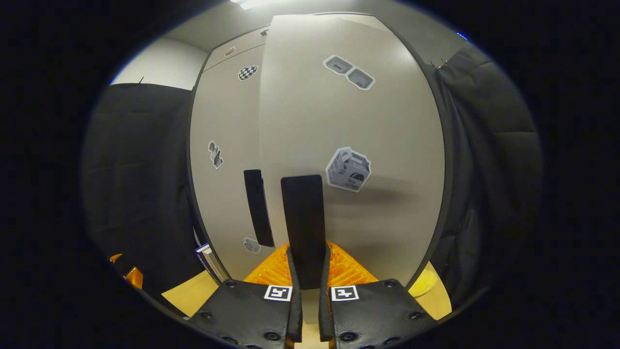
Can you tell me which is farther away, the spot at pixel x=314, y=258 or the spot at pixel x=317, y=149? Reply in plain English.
Of the pair the spot at pixel x=314, y=258 and the spot at pixel x=317, y=149, the one farther out is the spot at pixel x=317, y=149.
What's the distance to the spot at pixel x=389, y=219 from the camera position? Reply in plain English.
Judging by eye, the spot at pixel x=389, y=219 is 0.150 m from the camera.
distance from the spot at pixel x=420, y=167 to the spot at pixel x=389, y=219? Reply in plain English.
The spot at pixel x=389, y=219 lies at a distance from the spot at pixel x=420, y=167 of about 0.072 m.
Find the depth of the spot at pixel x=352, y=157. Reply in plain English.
The range from the camera to the spot at pixel x=352, y=157 is 0.147 m.
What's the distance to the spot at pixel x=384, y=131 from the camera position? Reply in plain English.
The spot at pixel x=384, y=131 lies at roughly 0.141 m from the camera.
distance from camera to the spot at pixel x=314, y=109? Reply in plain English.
In camera coordinates, the spot at pixel x=314, y=109 has a depth of 0.144 m.
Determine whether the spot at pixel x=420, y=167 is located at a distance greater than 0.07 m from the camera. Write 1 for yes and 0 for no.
1
